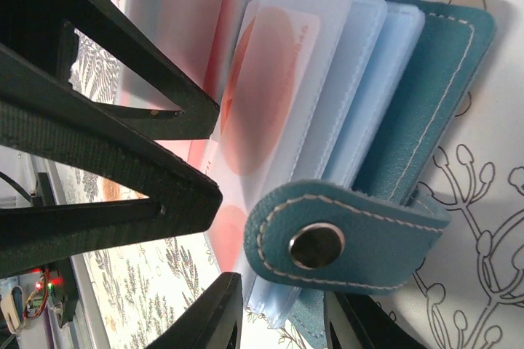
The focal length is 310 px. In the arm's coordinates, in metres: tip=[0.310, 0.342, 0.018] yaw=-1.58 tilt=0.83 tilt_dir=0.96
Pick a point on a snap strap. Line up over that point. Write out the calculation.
Snap strap: at (336, 241)
Going straight down, the gripper lands at: (287, 288)
Error right in the picture: about 0.031 m
Error up in the picture: about 0.021 m
Picture right, in the arm's axes = (cos(yaw), sin(yaw)) = (cos(-1.58), sin(-1.58)) = (-0.009, -1.000)
Picture up, in the arm's axes = (-sin(yaw), cos(yaw)) = (1.000, -0.009)
Move = error right * picture right + error up * picture up = 0.031 * (-0.009, -1.000) + 0.021 * (1.000, -0.009) = (0.021, -0.031) m
New position = tip + move = (0.310, 0.342) + (0.021, -0.031) = (0.331, 0.311) m
Length of the move = sqrt(0.021^2 + (-0.031)^2) = 0.037 m
Lined up to begin with (within 0.02 m)? 0.037 >= 0.02, so no
